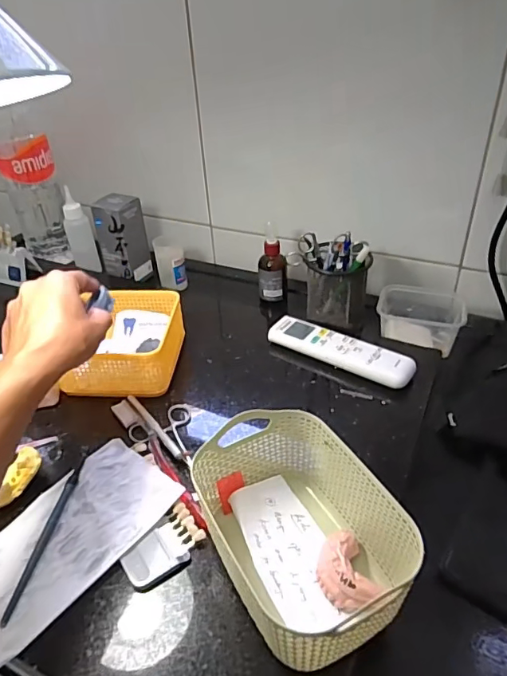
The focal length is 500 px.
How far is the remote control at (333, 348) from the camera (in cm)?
59.8
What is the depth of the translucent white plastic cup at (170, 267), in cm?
77.6
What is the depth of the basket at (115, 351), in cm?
59.8
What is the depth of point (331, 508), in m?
0.339
